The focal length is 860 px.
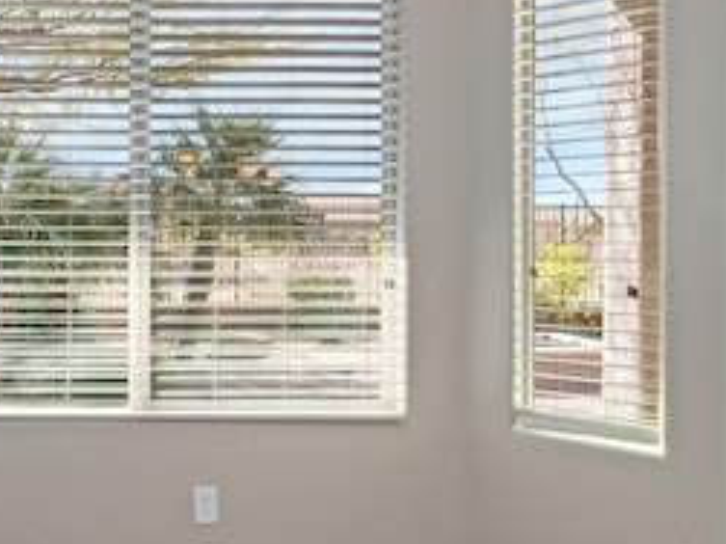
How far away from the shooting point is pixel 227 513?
2.90 meters

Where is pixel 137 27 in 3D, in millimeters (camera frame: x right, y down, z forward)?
(-736, -808, 2715)

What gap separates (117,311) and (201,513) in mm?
723

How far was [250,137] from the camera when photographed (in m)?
2.85

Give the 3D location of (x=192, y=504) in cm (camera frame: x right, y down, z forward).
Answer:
(-57, 77, 286)

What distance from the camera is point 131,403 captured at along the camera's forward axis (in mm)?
2814

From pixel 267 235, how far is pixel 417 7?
0.91 metres

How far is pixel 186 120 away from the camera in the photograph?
2.79 metres

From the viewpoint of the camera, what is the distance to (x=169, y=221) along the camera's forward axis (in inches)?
110

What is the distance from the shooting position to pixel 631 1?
278cm

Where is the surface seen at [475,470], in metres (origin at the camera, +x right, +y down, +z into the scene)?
(0.34, 0.65, 3.10)

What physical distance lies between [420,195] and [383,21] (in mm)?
594

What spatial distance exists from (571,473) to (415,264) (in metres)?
0.78

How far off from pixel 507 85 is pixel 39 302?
1.68 metres

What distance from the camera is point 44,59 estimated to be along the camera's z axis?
2639 millimetres

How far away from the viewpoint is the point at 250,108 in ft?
9.34

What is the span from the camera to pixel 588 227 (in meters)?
2.89

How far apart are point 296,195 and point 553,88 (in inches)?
33.8
